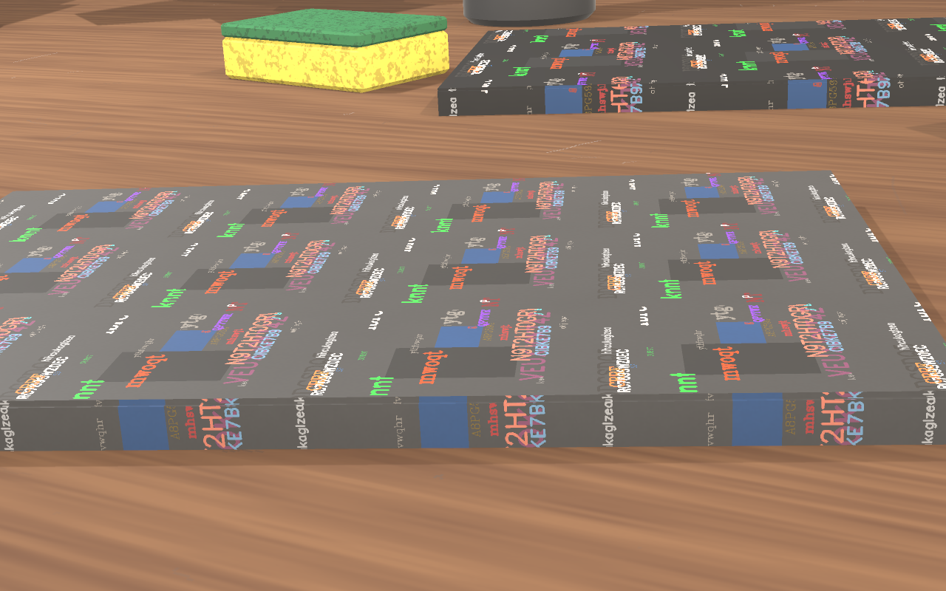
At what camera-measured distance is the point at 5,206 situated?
0.40 meters

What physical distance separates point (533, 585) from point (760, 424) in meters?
0.06

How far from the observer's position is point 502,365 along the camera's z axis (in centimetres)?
25.9

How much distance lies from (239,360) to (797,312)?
0.11 m

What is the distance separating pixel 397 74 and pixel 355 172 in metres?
0.16

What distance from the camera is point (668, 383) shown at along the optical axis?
0.812ft

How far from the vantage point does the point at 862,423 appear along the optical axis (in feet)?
0.79

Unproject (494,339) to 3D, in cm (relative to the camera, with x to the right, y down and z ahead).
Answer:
(0.4, 0.9, 27.3)

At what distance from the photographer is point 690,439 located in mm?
244

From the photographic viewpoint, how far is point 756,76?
530 millimetres

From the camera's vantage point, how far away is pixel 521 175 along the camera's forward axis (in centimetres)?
44.2

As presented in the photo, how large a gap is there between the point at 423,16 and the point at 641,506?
0.44m

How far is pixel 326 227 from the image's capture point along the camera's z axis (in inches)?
14.08

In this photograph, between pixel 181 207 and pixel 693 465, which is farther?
pixel 181 207

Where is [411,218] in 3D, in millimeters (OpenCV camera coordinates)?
(-16, -20, 362)

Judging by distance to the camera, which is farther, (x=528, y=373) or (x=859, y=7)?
(x=859, y=7)

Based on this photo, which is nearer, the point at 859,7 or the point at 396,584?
the point at 396,584

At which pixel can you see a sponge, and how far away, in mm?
(336, 49), 600 mm
